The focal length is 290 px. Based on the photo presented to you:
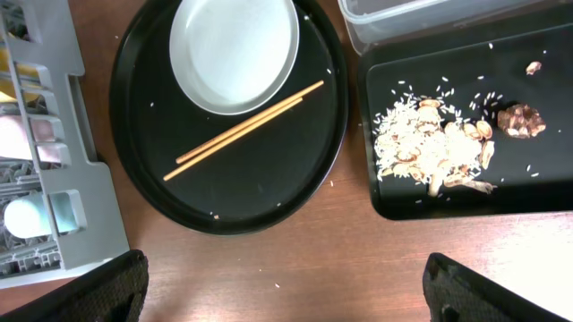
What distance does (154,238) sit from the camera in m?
0.46

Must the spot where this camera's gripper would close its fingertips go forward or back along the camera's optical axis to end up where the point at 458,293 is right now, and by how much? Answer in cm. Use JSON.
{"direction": "back", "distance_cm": 1.9}

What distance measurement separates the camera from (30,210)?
39.9 cm

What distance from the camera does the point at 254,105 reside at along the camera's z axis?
385 millimetres

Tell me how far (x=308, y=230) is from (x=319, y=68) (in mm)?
208

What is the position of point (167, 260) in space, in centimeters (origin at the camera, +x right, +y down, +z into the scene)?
(-18.4, 15.9, 45.8)

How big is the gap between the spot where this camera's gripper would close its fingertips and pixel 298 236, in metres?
0.30

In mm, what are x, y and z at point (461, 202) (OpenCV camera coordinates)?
(198, 47, 322)

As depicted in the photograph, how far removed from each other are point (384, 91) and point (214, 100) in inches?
8.82

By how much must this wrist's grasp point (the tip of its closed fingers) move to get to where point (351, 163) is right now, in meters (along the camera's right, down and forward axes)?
(0.083, -0.031, 0.265)

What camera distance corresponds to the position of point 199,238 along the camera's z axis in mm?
437

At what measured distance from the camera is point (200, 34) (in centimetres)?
40.8

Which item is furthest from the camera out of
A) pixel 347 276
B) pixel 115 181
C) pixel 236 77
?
pixel 115 181

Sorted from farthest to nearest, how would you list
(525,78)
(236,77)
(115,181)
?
(115,181) > (236,77) > (525,78)

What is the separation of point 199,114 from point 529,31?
39.9 cm

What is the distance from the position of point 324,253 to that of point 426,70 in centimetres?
25.4

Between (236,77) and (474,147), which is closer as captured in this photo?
(474,147)

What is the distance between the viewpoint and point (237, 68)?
394 millimetres

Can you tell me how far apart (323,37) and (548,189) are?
0.967ft

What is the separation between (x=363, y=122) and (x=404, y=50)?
9.1cm

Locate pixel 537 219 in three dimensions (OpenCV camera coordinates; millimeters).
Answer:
(270, 63, 306)

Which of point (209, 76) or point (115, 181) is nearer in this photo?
point (209, 76)

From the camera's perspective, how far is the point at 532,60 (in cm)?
29.6

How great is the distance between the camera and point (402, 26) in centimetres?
28.5

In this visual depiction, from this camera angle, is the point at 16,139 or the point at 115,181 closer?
the point at 16,139

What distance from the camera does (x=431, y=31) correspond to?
31.5 cm

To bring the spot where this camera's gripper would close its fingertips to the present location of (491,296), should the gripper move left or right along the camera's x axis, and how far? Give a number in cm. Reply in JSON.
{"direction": "right", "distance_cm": 4.7}
